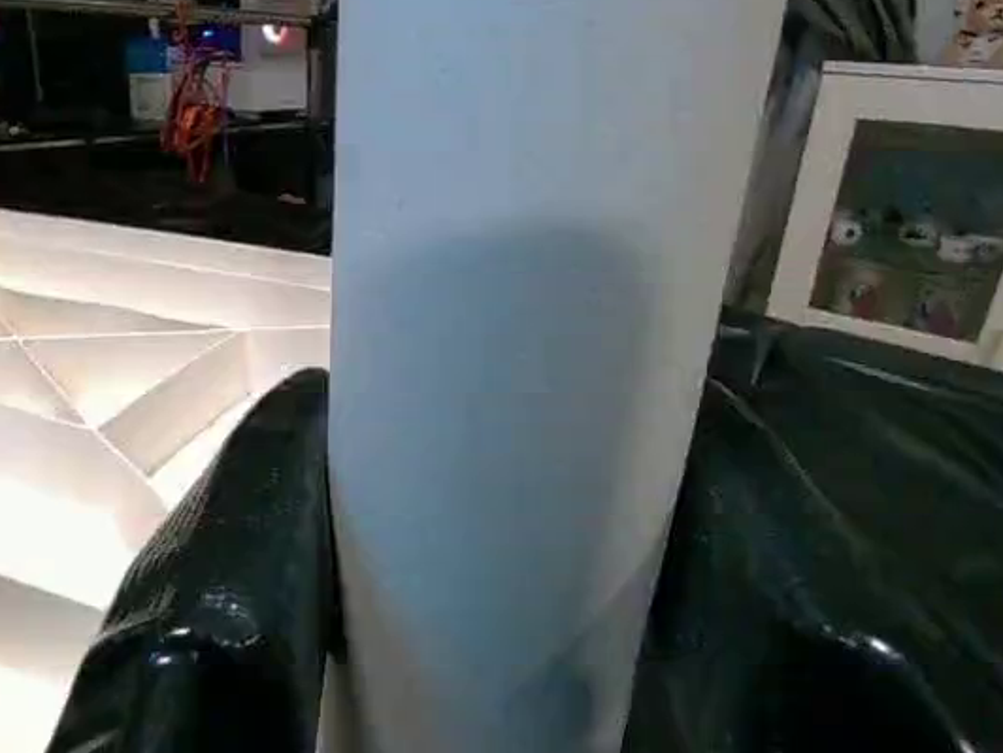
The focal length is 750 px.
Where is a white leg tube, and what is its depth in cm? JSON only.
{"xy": [557, 44], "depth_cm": 5.5}
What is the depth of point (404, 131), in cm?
6.2
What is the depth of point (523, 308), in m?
0.062
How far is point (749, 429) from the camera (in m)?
0.083
